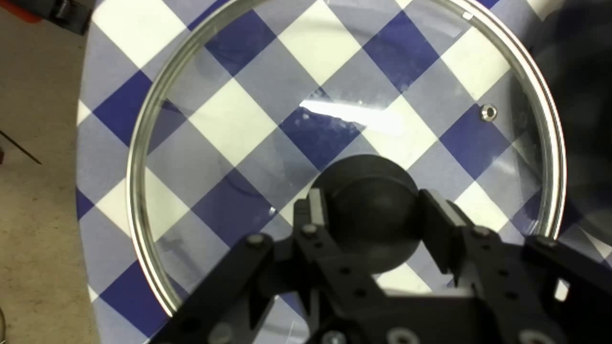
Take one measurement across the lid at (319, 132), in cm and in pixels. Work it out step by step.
Actual span: about 23.4 cm
Edge pixels: (128, 171), (546, 87)
Apparent span = sqrt((546 - 128)^2 + (171 - 87)^2) = 426 px
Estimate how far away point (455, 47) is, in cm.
26.2
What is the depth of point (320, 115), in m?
0.251
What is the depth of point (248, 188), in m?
0.249
